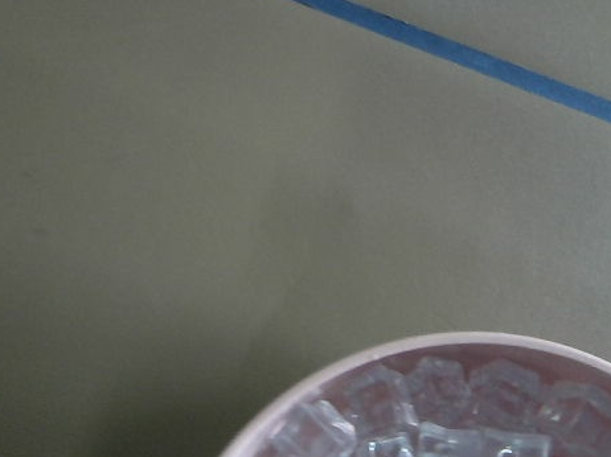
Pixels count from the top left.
Question: More than 0.99 centimetres wide: is that true of the ice at (x=441, y=392)? Write 1 for yes and 0 for no.
Answer: 1

Question: What is the distance between the camera and the ice at (x=441, y=392)?
Answer: 24.3 centimetres.

